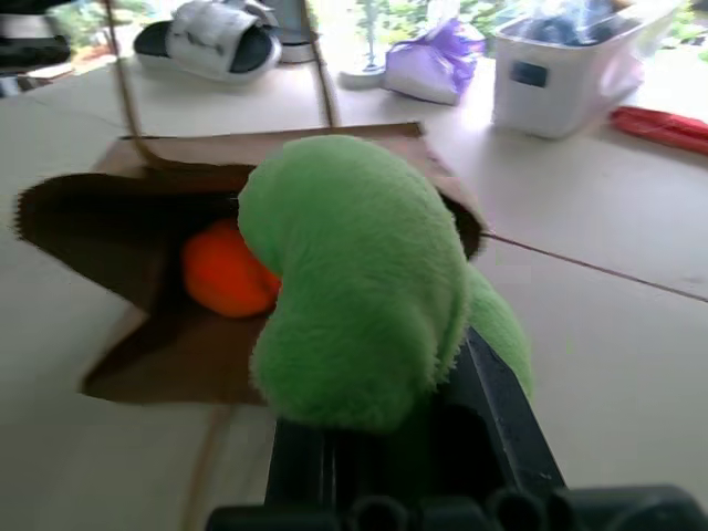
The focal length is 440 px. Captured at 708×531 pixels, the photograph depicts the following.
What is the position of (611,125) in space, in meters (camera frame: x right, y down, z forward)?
(0.264, -0.142, 0.436)

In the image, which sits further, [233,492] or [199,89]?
[199,89]

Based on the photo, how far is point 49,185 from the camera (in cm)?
15.8

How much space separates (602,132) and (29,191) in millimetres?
467

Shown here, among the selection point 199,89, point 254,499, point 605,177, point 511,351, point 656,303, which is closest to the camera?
point 511,351

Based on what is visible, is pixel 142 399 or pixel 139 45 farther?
pixel 139 45

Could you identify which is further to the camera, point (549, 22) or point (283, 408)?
point (549, 22)

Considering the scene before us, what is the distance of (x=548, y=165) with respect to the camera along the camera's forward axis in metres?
0.389

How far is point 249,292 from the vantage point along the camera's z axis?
24.2cm

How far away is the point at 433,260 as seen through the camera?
0.214ft

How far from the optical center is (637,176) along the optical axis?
36.8 cm

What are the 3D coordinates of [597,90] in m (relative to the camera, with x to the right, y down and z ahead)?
(0.235, -0.167, 0.409)

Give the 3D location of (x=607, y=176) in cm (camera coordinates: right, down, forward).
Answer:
(22.1, -7.7, 37.1)

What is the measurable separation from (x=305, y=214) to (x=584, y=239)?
297mm

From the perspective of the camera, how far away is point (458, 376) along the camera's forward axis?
0.213 ft

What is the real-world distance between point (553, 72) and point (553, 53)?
1.6cm

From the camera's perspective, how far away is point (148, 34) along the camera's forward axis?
0.650 metres

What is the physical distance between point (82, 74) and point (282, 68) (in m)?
0.308

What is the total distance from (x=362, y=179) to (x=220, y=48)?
0.581 meters

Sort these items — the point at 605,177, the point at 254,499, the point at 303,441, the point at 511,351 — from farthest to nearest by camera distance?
the point at 605,177
the point at 254,499
the point at 511,351
the point at 303,441

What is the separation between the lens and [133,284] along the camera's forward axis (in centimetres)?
21.5

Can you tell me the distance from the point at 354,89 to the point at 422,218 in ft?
1.732

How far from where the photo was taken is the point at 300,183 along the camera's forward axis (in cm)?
7.8
